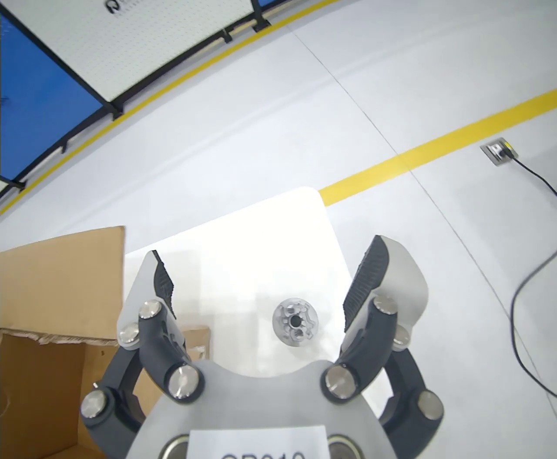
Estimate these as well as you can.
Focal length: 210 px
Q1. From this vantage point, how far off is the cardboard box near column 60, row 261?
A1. 24.9 centimeters

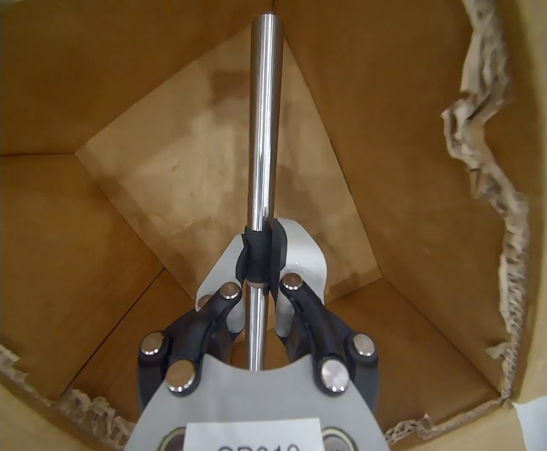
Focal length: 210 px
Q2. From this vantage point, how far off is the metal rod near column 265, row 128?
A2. 10.4 centimeters

